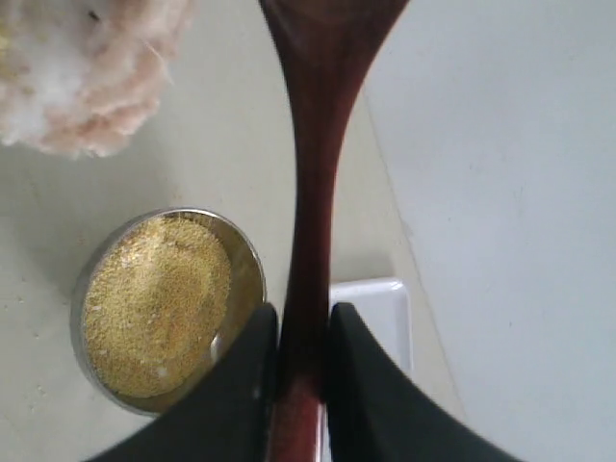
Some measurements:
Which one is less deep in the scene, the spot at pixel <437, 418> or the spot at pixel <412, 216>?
spot at pixel <437, 418>

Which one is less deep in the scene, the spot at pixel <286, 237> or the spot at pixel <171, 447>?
spot at pixel <171, 447>

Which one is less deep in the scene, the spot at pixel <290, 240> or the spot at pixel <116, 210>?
spot at pixel <116, 210>

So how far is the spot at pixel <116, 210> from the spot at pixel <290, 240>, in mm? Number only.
178

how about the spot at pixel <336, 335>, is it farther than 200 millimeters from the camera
no

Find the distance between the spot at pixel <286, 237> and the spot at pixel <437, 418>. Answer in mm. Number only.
404

